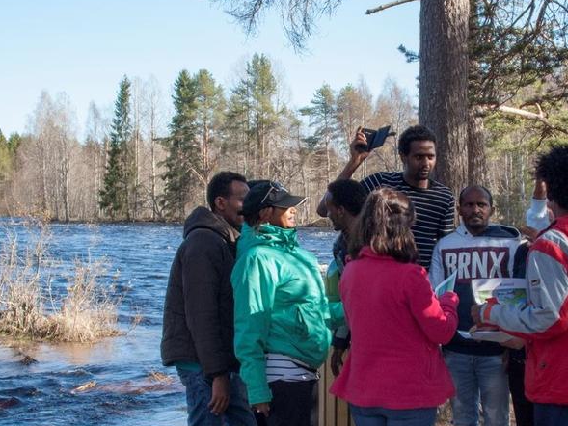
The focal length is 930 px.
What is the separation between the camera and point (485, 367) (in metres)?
4.97

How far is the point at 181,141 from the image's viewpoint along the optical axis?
188ft

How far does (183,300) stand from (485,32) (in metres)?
8.12

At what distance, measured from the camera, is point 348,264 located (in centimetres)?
411

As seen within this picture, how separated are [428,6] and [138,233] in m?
45.9

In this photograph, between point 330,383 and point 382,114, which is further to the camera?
point 382,114

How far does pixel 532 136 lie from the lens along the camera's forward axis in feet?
45.4

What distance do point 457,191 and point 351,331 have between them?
407 centimetres

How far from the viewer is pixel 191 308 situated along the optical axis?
4.53 meters

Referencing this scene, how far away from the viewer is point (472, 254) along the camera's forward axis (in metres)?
5.02

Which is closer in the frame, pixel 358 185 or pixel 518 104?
pixel 358 185

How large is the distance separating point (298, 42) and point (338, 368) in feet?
24.2

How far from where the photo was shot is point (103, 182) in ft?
241

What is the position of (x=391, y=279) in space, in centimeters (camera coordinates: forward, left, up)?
(392, -45, -28)

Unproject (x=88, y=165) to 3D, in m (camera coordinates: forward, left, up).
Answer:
(79.51, 16.35, 3.97)

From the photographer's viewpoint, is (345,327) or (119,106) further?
(119,106)

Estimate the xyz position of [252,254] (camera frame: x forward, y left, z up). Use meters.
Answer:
(4.25, 0.14, -0.19)

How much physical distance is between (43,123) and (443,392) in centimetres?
7603

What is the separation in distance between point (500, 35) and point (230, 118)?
4442cm

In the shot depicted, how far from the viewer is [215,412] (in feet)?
14.8

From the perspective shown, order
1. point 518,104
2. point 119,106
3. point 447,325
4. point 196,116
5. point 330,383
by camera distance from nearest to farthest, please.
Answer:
point 447,325, point 330,383, point 518,104, point 196,116, point 119,106

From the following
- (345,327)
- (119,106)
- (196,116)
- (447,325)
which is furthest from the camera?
(119,106)

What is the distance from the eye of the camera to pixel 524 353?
4868 mm
